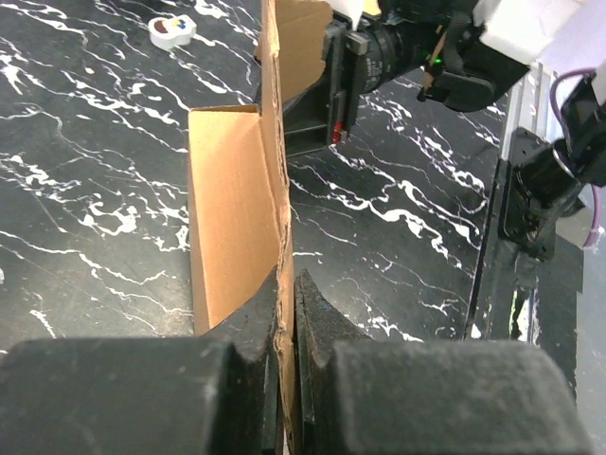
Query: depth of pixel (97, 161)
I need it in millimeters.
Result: approx. 324 mm
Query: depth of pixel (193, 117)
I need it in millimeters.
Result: approx. 248 mm
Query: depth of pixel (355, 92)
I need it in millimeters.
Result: approx. 288 mm
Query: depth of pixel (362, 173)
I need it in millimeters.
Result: approx. 404 mm
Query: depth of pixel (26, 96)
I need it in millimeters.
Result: approx. 332 mm
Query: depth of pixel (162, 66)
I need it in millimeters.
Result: approx. 392 mm
